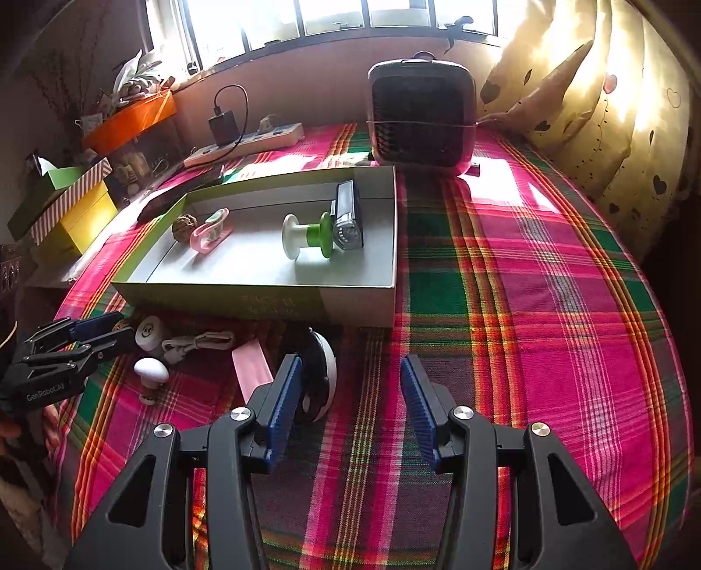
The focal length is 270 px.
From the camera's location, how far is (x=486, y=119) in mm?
383

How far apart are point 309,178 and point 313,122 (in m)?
0.391

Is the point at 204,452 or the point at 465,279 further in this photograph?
the point at 465,279

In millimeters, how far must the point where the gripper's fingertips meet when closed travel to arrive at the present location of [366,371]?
16

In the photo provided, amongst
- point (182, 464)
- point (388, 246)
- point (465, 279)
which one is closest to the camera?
point (182, 464)

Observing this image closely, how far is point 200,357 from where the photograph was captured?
16.0 centimetres

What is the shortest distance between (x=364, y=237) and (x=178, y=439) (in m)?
0.186

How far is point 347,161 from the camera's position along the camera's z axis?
1.059 feet

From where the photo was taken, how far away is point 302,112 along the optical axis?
500mm

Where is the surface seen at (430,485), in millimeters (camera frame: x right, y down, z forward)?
(38, 88, 98)

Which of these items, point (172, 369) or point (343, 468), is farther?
point (172, 369)

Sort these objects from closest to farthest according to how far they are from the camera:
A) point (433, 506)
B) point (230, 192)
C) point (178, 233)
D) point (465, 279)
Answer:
1. point (433, 506)
2. point (465, 279)
3. point (178, 233)
4. point (230, 192)

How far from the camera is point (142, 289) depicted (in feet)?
0.548

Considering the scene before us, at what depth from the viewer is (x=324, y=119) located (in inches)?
19.96

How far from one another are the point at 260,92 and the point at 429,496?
714mm

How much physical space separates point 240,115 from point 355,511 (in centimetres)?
72.6

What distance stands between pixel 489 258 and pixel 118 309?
0.350 metres

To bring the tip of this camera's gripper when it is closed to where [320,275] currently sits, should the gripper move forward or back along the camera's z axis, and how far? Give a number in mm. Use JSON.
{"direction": "forward", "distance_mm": 62}

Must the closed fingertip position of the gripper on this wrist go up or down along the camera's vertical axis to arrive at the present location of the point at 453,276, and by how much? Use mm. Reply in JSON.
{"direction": "up", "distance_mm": 49}

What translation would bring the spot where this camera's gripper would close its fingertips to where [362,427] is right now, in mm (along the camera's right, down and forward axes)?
(6, 30, -7)

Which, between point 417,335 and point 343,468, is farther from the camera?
point 417,335

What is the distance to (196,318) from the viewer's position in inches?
7.14

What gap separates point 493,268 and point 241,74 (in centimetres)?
66.2

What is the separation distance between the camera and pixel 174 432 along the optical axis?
0.200 ft

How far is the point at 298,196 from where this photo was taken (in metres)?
0.255

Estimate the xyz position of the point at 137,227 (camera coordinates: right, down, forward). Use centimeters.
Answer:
(-33.5, -10.5, 32.2)

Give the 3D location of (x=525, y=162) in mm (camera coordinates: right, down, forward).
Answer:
(263, -195, 302)
